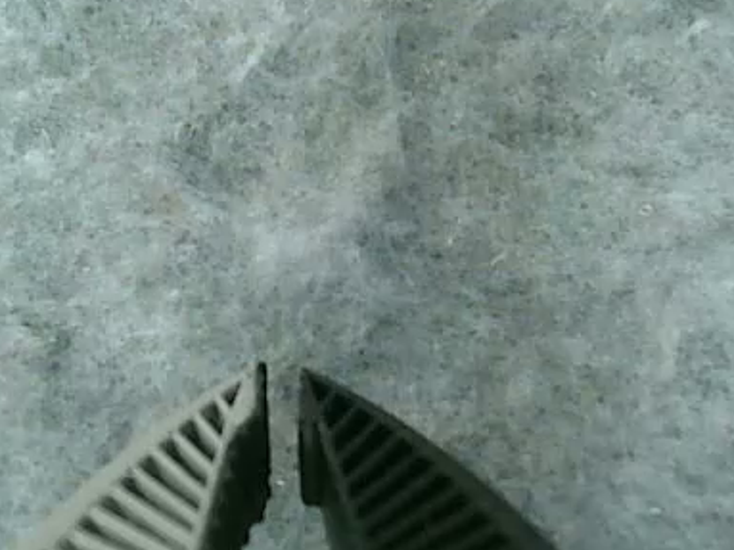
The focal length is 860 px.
Question: What is the direct line distance between the surface at (190,250) and the surface at (140,257)? Answer in cm. Format: JSON
Answer: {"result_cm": 0.8}

Question: how far away is the surface at (418,77) from the camera in this shot
Answer in cm. Format: JSON
Answer: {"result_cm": 15.3}

Question: Depth reading at the surface at (18,248)? Answer in cm. Format: JSON
Answer: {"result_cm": 14.5}

Question: Camera distance of the surface at (117,336)? Answer in cm. Format: JSON
Answer: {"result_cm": 14.2}

Question: How far away from the viewer does the surface at (140,257) sit? Answer in cm. Format: JSON
Answer: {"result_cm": 14.5}

Question: Tell me the distance from the viewpoint to the surface at (190,250). Answer in cm. Format: JSON
Answer: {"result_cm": 14.5}

